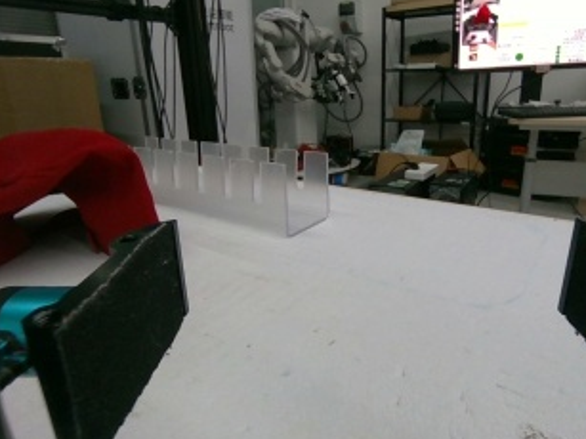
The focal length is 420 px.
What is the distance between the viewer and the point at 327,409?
179mm

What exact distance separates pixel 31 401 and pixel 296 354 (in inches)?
4.87

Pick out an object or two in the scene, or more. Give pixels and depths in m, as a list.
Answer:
- rack [237,180]: 0.394 m
- cap [29,188]: 0.334 m

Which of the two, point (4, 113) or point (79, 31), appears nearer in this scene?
point (4, 113)

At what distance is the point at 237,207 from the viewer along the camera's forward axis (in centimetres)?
40.3

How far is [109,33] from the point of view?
7.158ft

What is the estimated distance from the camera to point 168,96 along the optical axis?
166.0cm

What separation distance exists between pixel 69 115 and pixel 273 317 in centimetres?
198.2

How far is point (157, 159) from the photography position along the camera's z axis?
0.47 meters

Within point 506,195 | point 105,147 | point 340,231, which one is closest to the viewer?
point 105,147

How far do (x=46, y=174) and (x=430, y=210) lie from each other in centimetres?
34.4

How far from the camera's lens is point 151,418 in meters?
0.18

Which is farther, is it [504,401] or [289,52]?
[289,52]

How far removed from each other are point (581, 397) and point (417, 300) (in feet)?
0.34

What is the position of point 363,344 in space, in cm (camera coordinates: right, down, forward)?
(3.8, 6.7, 22.0)

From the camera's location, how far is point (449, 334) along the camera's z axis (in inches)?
8.74

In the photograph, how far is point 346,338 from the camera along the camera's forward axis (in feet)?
0.74

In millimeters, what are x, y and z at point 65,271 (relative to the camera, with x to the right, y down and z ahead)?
(-174, 41, 334)
